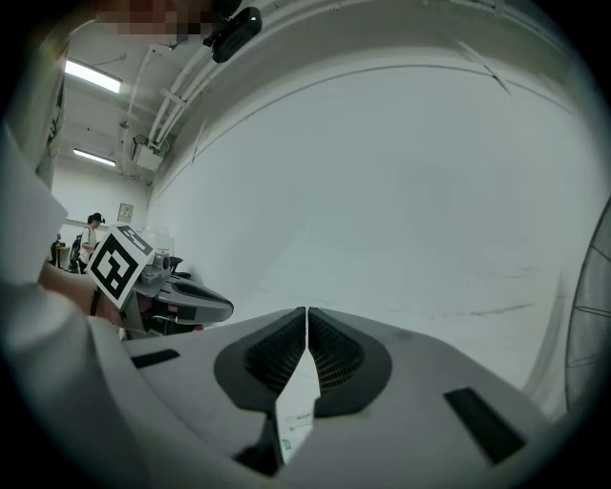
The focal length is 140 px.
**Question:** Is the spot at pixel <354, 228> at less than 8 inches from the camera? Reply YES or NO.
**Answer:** NO.

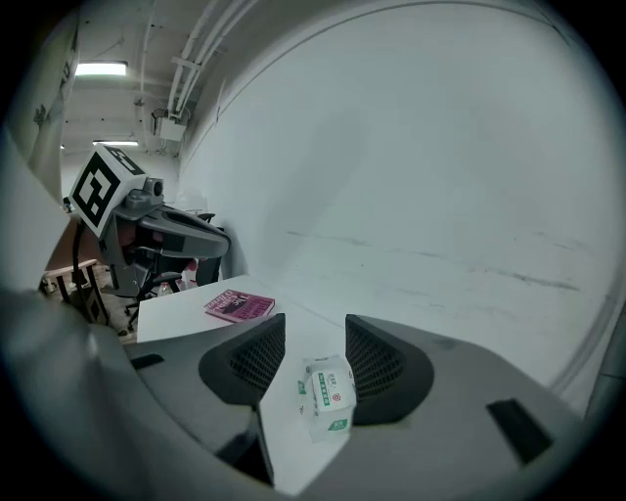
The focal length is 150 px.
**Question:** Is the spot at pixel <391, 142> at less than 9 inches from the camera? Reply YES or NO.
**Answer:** NO.

